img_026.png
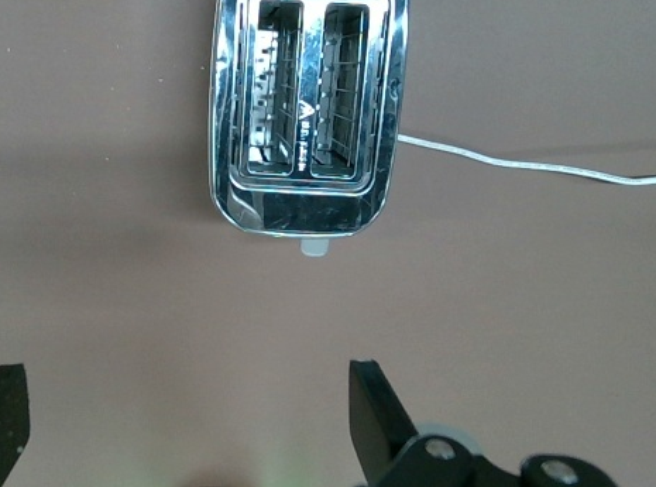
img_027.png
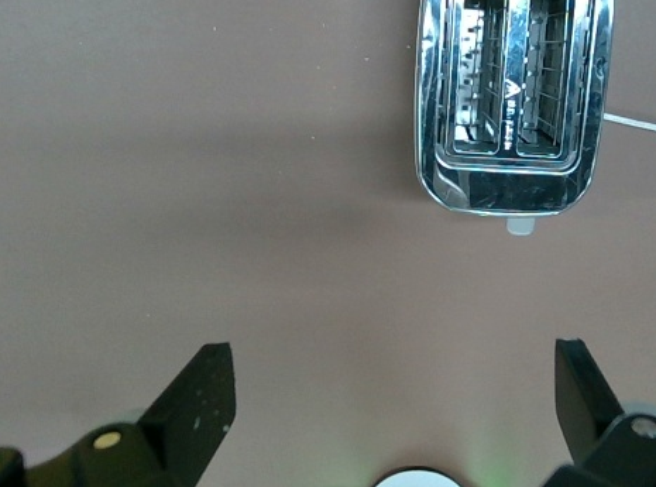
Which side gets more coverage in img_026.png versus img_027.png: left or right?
Right.
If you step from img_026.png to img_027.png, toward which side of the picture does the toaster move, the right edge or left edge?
Right edge.
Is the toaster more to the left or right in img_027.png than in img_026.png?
Right.
